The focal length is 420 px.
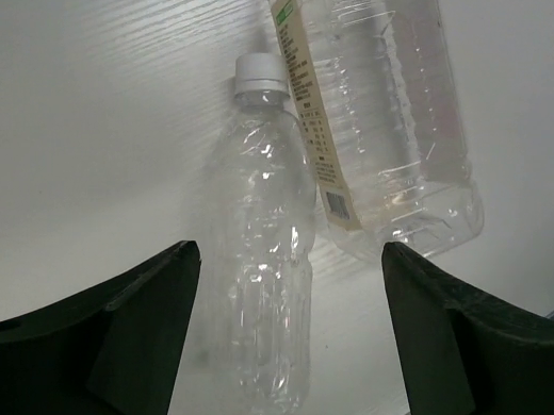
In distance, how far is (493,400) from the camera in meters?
0.061

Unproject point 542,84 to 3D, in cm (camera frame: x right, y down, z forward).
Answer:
(21.5, -10.0, 31.9)

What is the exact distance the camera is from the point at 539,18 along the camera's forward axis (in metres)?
0.309

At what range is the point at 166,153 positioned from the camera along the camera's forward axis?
260 millimetres

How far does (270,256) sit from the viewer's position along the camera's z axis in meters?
0.286

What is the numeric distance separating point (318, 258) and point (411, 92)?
129 millimetres

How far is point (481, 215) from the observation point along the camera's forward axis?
1.056 feet

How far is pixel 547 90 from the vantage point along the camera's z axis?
32.1 centimetres

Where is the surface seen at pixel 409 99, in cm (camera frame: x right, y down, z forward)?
(7.7, -6.3, 23.6)

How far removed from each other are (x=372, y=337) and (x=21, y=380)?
0.941ft

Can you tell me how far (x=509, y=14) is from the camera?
0.303 metres

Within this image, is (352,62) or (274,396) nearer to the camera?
(352,62)

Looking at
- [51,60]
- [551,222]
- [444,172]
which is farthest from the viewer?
[551,222]

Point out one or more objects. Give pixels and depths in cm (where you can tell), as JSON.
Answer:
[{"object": "larger bottle", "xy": [388, 92], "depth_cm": 22.8}, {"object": "slim clear bottle", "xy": [272, 263]}]

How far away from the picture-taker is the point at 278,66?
248 mm

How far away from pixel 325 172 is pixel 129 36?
0.454 feet

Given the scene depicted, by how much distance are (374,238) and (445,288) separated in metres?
0.210
